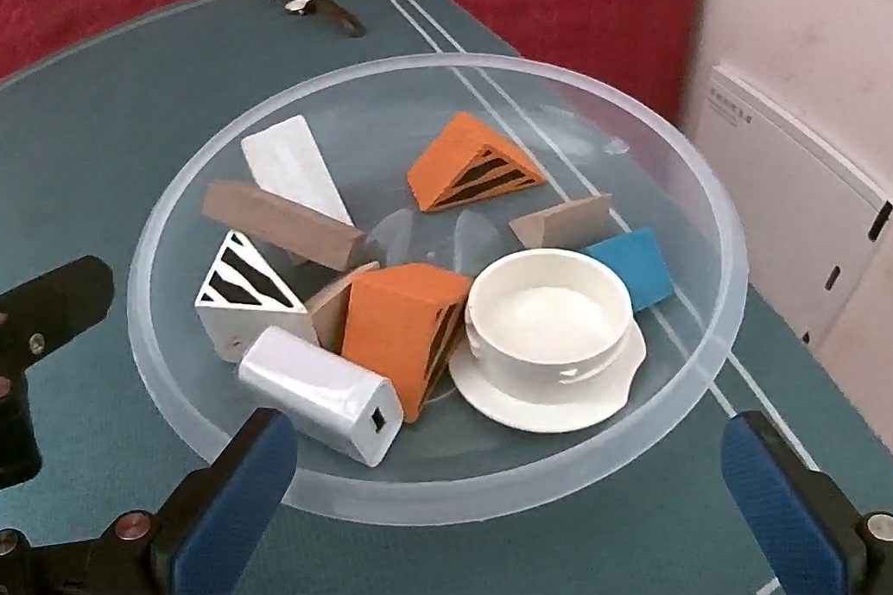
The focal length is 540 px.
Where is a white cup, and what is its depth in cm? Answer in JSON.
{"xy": [549, 315], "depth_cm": 17.2}
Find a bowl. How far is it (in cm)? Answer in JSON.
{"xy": [607, 132], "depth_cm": 24.7}
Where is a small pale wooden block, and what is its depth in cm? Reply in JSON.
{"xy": [290, 225], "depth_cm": 18.2}
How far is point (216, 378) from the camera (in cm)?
16.0
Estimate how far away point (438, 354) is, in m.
0.164
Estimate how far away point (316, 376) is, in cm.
14.0
